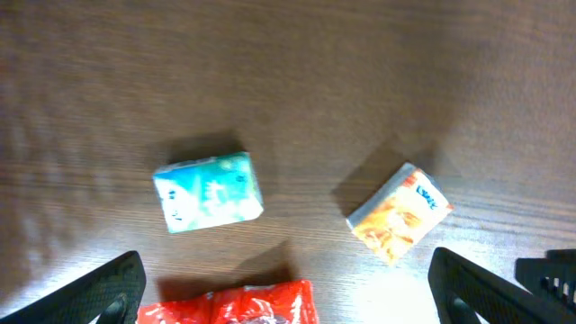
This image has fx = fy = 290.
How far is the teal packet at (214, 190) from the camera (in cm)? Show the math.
Physical size ≈ 7.6 cm
Edges: (160, 201), (257, 183)
Apparent size = sqrt((257 - 160)^2 + (201 - 183)^2) = 99 px
Distance = focal length * physical size / apparent size = 290 * 7.6 / 99 = 22.3 cm
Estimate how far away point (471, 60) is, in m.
0.238
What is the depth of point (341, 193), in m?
0.259
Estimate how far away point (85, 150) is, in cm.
24.0
